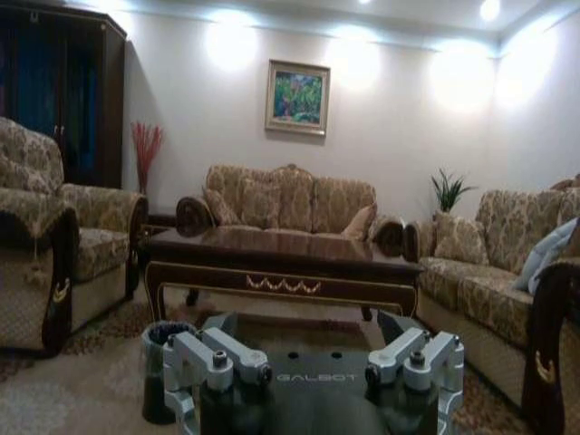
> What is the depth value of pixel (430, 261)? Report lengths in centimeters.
Close to 233.8 cm.
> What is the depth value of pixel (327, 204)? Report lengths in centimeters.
Close to 344.0 cm.
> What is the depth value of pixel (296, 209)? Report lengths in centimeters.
Close to 343.1 cm.
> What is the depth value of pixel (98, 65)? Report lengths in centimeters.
Close to 319.1 cm.
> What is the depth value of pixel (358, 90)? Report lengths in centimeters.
Close to 369.7 cm.
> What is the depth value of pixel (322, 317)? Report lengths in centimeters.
Close to 246.4 cm.
